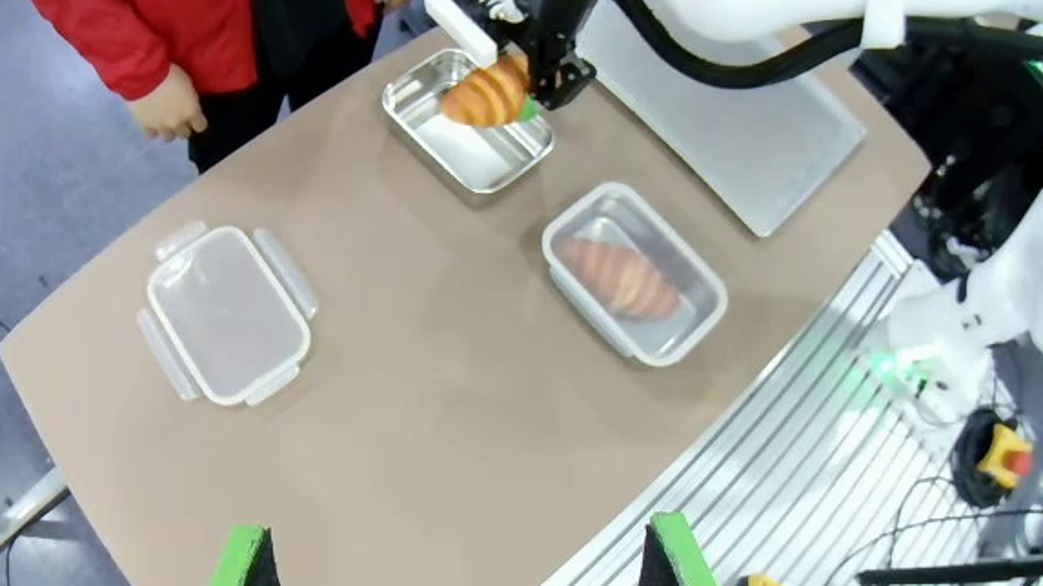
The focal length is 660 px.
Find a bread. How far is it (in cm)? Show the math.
Position in the image: (619, 275)
Endpoints: (581, 238), (659, 317)
Size in pixels = √((659 - 581)² + (317 - 238)²) = 111 px
True size ≈ 12.3 cm
Depth = focal length · true size / size in pixels = 660 · 12.3 / 111 = 73.1 cm
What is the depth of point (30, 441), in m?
1.459
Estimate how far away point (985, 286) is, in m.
0.666
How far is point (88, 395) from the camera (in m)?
0.650
